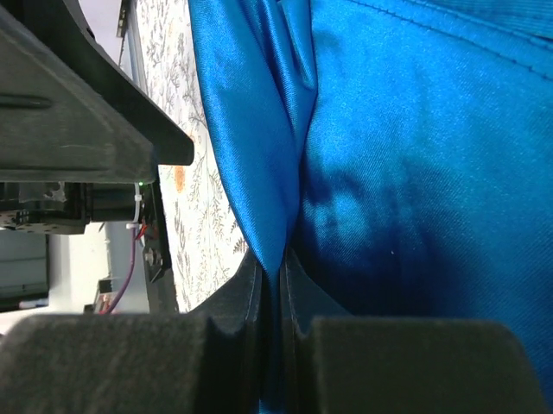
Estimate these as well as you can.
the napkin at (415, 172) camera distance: 100 millimeters
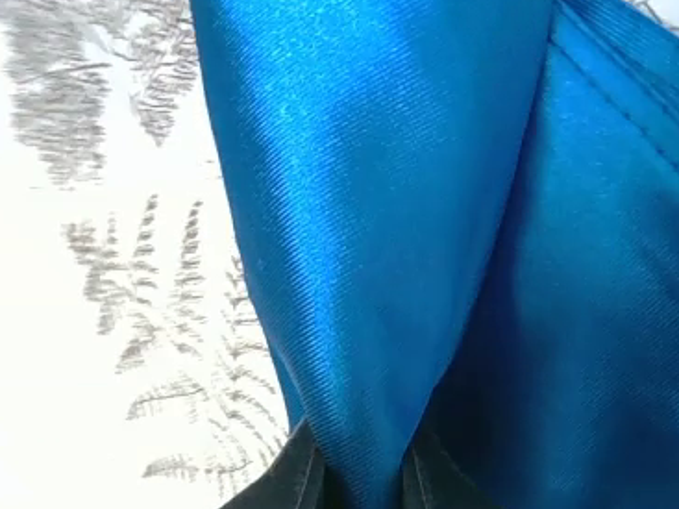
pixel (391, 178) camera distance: 110 millimeters
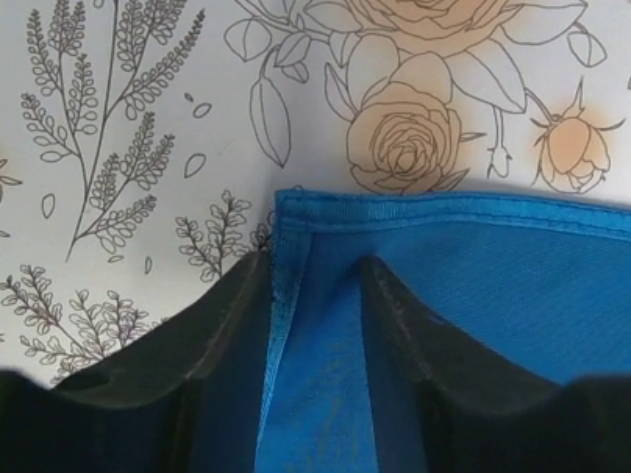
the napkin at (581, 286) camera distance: 150 millimeters
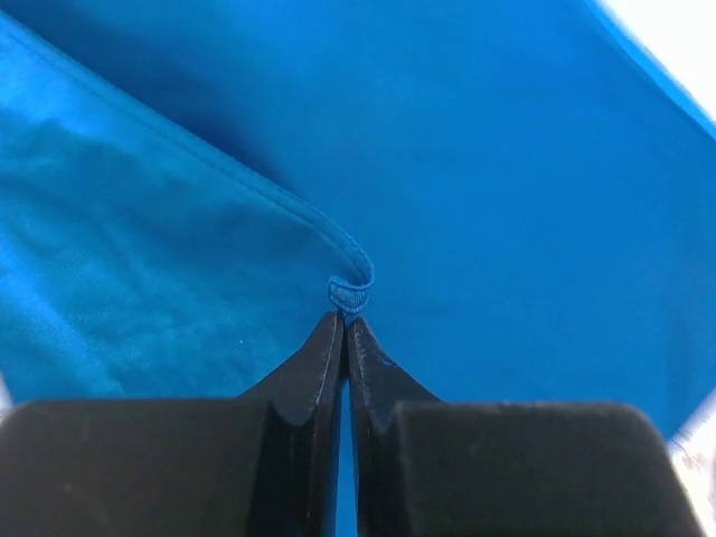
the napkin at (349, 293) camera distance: 160 millimeters
